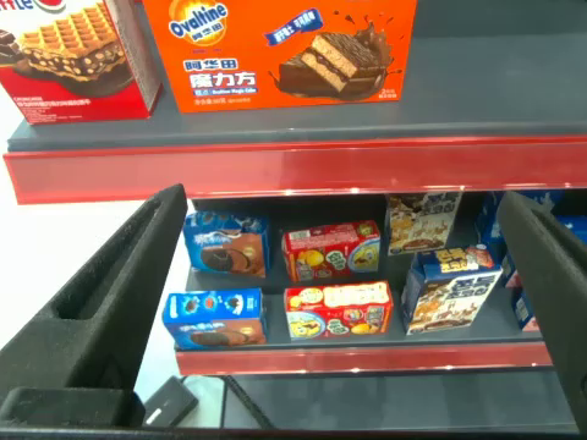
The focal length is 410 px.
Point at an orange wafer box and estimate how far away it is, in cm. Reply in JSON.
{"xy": [286, 55], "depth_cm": 26.7}
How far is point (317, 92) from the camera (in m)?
0.291
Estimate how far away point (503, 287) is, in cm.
64.7
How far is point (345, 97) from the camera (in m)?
0.296
